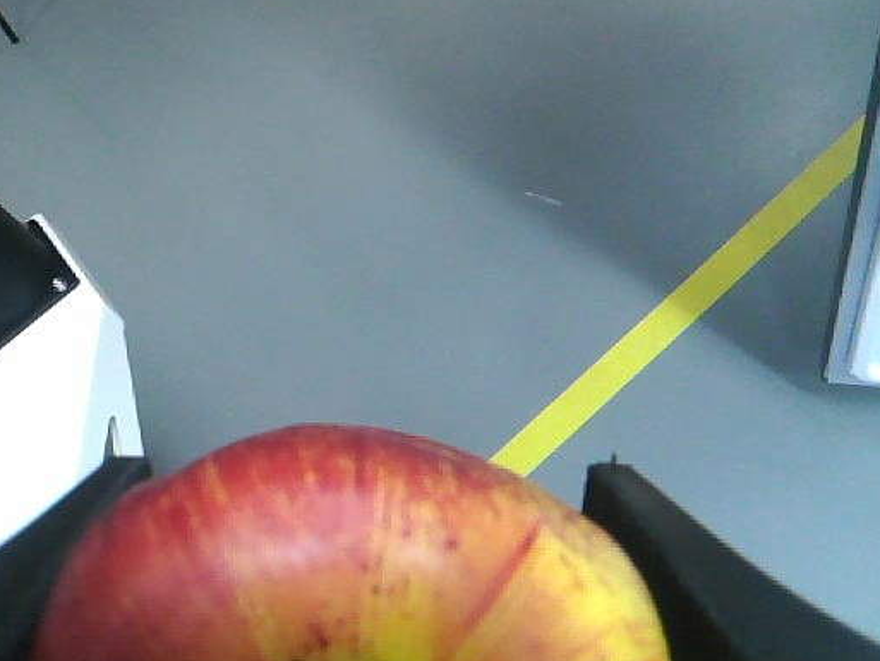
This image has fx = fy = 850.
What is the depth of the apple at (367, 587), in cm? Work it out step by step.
Actual size ≈ 6.3 cm
Edge pixels: (55, 587), (645, 587)
Apparent size = 645 - 55 = 590 px
Depth = focal length * actual size / apparent size = 850 * 6.3 / 590 = 9.1 cm
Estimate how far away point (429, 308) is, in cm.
136.1
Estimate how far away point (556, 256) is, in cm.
134.1
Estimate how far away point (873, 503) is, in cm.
100.4
